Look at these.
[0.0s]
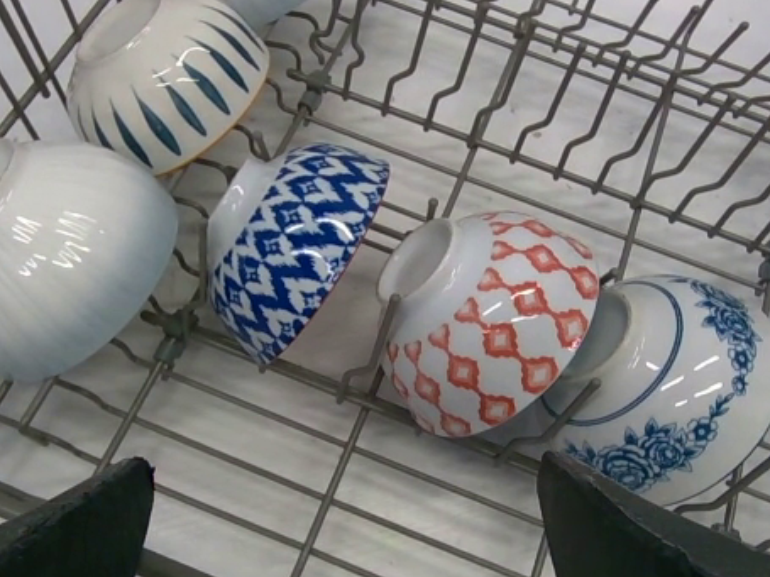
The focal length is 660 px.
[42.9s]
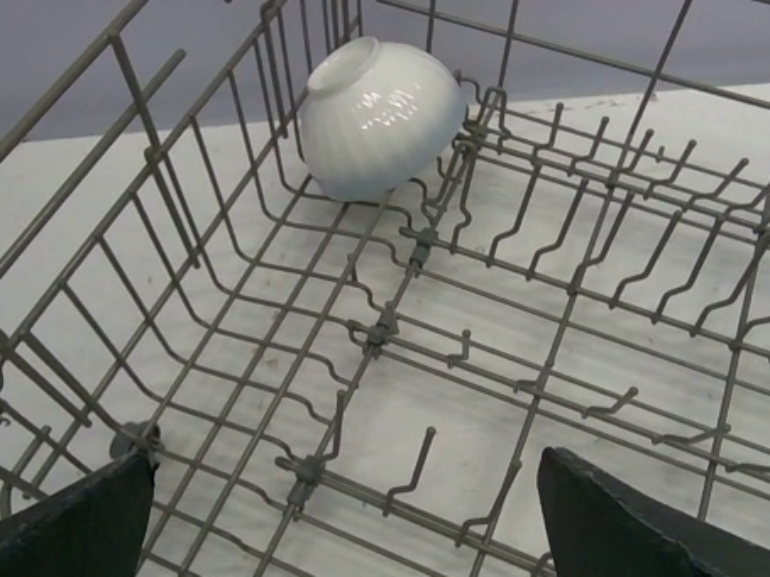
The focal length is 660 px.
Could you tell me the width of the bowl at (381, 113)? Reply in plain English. I'd estimate 11.2 cm.
